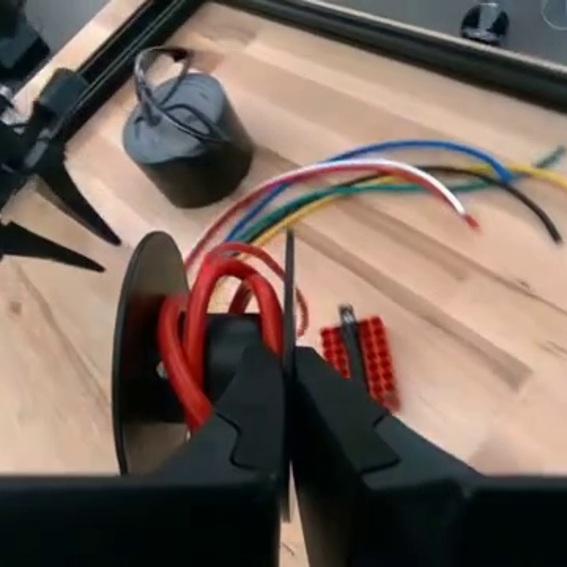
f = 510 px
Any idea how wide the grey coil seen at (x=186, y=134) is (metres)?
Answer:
0.13 metres
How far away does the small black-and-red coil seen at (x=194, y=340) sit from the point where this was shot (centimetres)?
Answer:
12 centimetres
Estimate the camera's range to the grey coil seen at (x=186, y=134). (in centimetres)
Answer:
44 centimetres
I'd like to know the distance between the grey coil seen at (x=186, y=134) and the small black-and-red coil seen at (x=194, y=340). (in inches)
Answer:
14 inches
